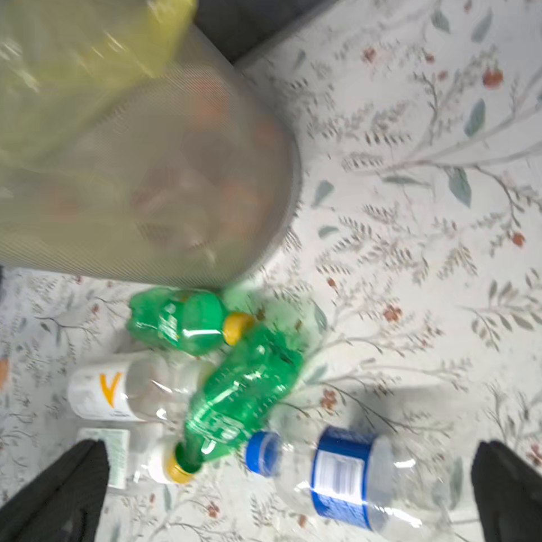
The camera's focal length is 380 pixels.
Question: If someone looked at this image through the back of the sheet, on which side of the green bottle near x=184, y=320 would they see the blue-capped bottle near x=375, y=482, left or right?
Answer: Left.

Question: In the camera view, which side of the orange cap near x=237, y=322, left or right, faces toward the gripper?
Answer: Right.

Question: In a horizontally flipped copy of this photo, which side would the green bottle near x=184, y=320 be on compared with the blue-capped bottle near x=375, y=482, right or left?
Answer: Right.

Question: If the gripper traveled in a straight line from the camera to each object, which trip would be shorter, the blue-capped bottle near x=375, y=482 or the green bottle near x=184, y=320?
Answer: The blue-capped bottle.

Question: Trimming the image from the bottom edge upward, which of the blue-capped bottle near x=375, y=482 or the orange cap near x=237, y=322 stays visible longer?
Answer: The orange cap.

